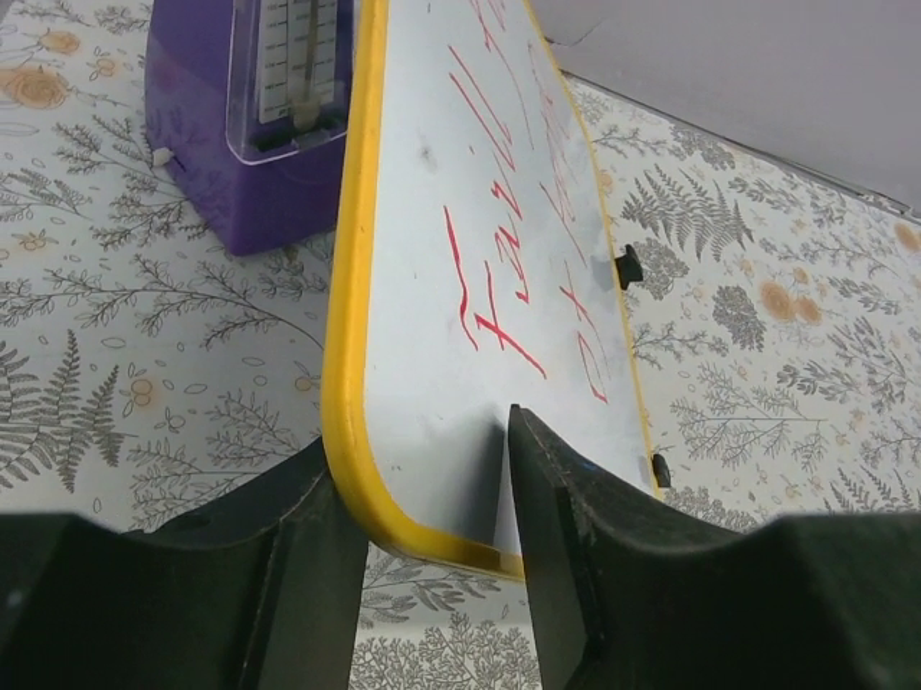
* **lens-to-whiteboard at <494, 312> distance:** 17.2 centimeters
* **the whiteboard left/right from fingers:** 1.5 centimeters right
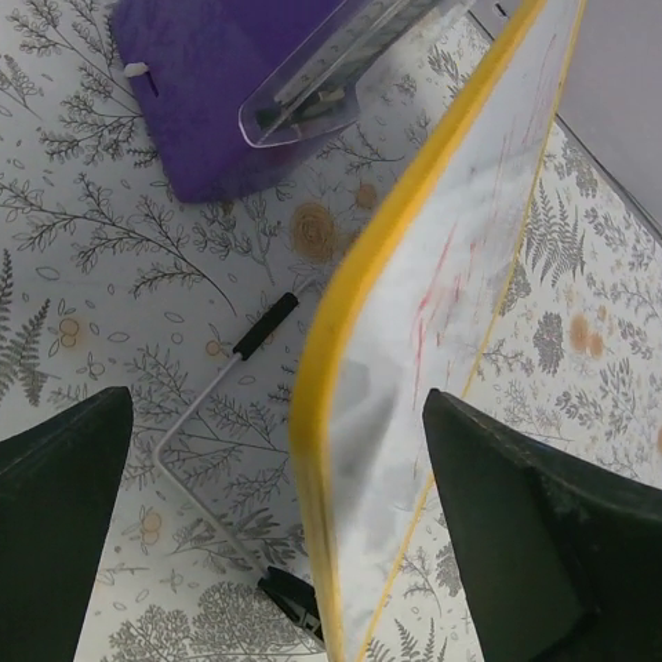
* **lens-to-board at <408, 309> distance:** 12.5 centimeters
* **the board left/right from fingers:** 3.0 centimeters right
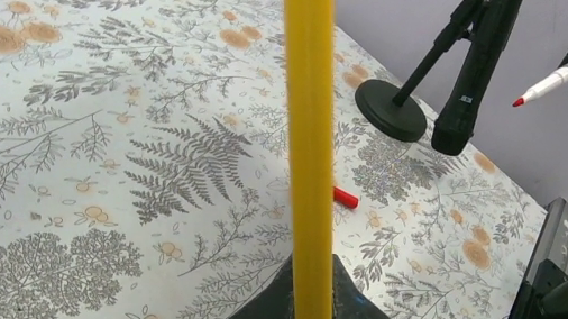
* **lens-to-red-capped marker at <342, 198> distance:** 46.0 centimeters
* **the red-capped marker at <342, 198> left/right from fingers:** 2.4 centimeters right
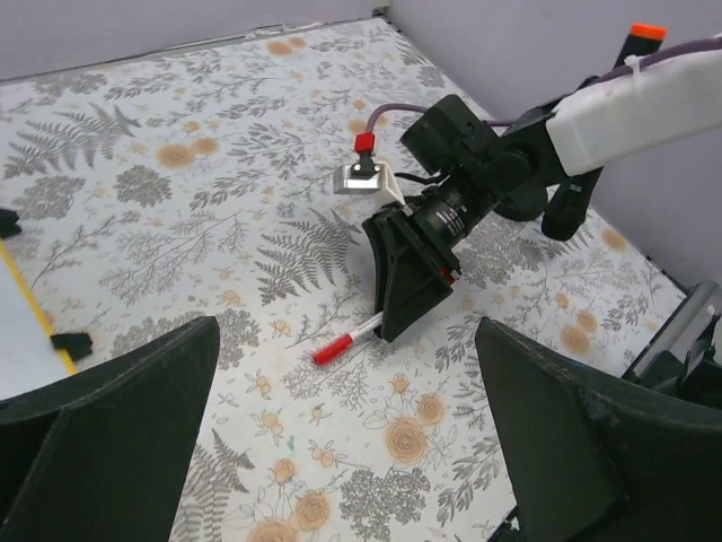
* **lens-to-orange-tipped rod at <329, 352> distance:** 43.1 centimeters
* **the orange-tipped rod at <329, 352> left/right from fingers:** 2.1 centimeters left
